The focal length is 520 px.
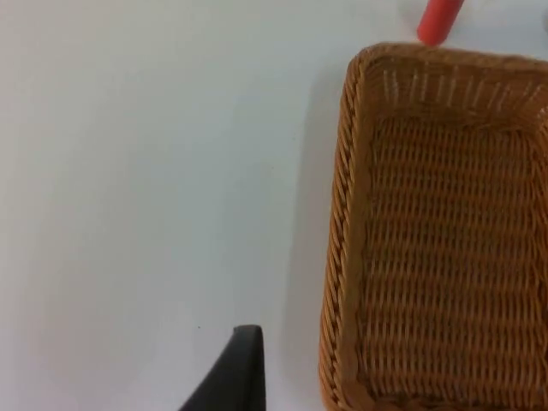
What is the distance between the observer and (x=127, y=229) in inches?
16.59

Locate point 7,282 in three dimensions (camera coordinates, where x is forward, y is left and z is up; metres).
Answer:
(0.402, 0.205, -0.052)

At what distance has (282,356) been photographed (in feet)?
1.263

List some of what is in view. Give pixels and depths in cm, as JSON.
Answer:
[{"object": "red cylinder", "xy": [438, 19], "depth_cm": 49.8}]

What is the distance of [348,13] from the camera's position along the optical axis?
51.9cm

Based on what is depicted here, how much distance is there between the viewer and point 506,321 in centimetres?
39.1

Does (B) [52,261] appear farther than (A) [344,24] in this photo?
No

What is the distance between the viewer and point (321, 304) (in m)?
0.401

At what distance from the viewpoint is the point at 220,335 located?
39.0 cm

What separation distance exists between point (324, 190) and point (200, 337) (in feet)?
0.512

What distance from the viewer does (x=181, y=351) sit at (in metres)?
0.385

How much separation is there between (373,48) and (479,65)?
0.266 ft

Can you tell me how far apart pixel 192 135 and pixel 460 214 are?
0.234m

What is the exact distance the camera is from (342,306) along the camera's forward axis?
353mm

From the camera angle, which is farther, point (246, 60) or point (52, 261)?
point (246, 60)

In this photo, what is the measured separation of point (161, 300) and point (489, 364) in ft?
0.798

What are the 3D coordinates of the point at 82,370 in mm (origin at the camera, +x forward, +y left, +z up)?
(378, 139, -111)

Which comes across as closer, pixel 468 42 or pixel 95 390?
pixel 95 390
